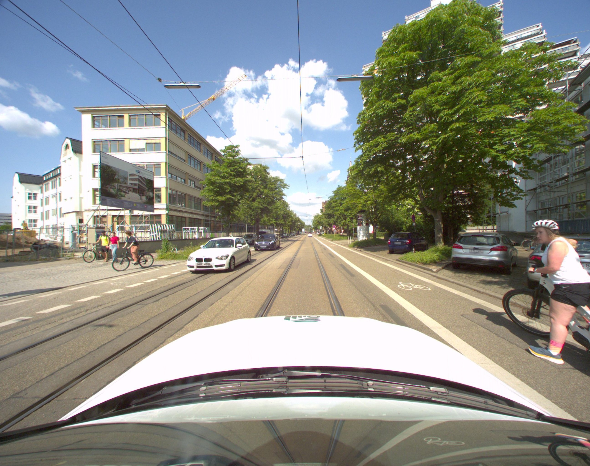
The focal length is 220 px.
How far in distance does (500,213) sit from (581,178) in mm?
7722

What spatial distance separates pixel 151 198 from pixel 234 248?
14.0 m

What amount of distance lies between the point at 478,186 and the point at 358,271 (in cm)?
1403

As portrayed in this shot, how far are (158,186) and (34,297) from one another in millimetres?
32618

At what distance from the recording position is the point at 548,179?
65.3 feet

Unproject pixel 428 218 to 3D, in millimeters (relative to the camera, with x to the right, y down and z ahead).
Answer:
(11941, -1215, 20414)

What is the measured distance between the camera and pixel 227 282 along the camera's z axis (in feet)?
22.5

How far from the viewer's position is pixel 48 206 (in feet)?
208

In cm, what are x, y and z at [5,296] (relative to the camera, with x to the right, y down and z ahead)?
(-803, 176, 604)

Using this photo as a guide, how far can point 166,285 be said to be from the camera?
21.9 feet

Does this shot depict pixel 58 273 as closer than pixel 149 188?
Yes

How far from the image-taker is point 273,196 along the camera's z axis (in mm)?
34625

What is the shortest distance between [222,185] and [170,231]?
25.2 ft

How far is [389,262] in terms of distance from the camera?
1144cm

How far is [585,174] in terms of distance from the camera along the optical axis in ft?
49.3

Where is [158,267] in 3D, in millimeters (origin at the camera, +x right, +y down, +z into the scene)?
(-7408, 1837, 11599)

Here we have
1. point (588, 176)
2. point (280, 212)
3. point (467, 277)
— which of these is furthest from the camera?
point (280, 212)

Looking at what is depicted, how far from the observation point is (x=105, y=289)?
6505 millimetres

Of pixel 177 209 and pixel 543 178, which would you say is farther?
pixel 177 209

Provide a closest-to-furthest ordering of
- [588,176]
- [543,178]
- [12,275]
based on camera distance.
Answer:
[12,275] → [588,176] → [543,178]

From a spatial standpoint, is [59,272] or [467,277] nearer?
[467,277]

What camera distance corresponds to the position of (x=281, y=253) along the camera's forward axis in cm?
1678

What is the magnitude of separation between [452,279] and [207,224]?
52122 millimetres
